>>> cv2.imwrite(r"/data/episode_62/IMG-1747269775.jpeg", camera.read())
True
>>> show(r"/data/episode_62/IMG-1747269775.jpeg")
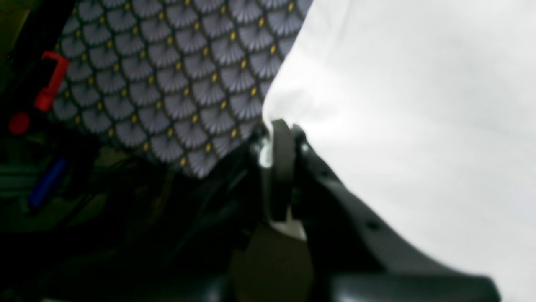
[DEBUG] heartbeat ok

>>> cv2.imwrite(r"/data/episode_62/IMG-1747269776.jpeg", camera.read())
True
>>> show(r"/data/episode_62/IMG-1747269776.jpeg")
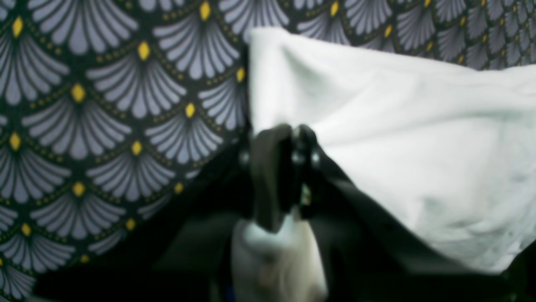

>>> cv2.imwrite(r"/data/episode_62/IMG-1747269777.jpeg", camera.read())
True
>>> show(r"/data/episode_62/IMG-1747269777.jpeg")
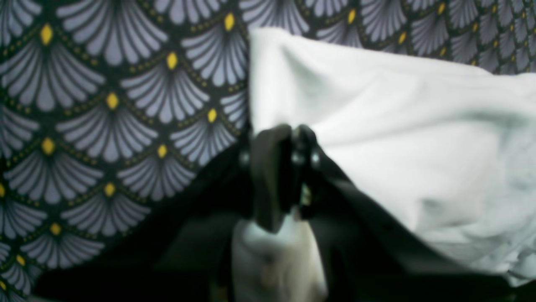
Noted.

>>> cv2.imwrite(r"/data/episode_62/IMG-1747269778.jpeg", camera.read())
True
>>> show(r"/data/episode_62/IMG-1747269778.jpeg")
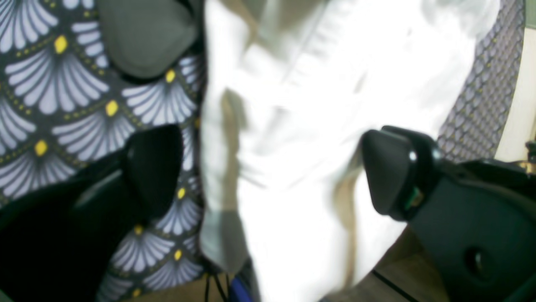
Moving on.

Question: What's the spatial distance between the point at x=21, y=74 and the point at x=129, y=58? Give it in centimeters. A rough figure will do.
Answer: 3

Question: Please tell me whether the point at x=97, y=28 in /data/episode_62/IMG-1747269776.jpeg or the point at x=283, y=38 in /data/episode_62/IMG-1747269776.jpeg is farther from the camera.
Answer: point at x=283, y=38 in /data/episode_62/IMG-1747269776.jpeg

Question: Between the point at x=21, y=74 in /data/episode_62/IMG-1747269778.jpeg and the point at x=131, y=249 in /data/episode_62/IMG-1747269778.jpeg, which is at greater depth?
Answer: point at x=131, y=249 in /data/episode_62/IMG-1747269778.jpeg

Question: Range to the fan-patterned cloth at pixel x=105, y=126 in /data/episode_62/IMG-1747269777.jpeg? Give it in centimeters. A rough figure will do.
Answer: 10

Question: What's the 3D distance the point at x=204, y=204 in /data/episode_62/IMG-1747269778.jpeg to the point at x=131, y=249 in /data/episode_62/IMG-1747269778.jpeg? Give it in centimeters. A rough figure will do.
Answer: 4

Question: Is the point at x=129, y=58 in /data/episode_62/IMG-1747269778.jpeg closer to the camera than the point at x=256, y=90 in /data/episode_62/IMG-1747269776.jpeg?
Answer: yes

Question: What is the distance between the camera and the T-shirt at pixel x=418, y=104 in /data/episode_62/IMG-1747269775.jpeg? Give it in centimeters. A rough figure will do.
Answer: 17

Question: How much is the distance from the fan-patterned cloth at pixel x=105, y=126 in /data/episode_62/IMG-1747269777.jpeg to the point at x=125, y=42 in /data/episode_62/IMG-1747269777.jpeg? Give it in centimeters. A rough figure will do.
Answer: 4

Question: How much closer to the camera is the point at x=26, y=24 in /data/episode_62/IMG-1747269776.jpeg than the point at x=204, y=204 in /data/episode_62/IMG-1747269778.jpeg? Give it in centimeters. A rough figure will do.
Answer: 5

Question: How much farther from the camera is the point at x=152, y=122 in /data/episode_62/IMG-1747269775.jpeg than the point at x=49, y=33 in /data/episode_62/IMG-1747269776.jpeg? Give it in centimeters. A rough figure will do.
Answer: 13

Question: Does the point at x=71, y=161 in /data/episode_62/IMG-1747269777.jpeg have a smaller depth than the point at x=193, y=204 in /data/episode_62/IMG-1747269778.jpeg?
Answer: yes

